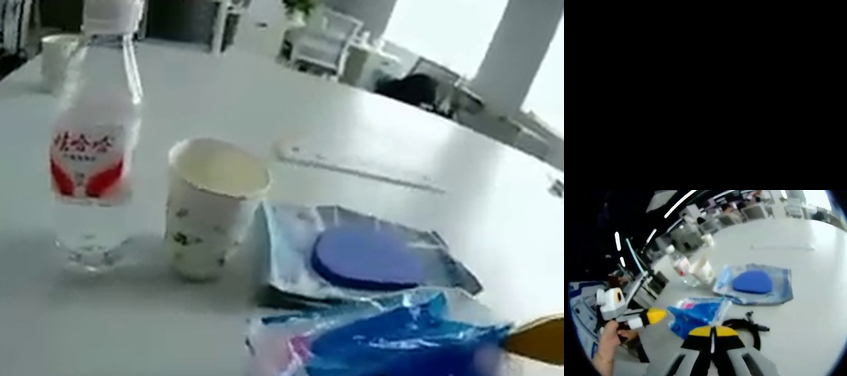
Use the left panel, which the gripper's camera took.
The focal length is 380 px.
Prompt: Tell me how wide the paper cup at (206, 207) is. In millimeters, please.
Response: 56 millimetres

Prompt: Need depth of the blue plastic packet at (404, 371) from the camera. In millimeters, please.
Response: 162 millimetres

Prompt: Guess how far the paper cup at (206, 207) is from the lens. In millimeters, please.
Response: 217 millimetres

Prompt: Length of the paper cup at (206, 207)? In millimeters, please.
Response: 99 millimetres

